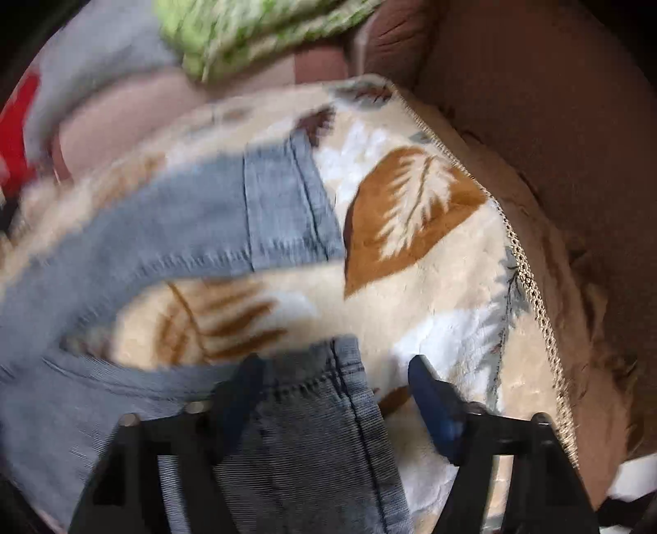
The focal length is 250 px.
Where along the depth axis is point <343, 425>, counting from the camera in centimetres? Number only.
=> 11.1
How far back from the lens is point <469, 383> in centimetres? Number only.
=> 11.4
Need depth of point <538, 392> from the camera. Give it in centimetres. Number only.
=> 11.1
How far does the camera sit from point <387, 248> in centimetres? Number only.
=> 16.8
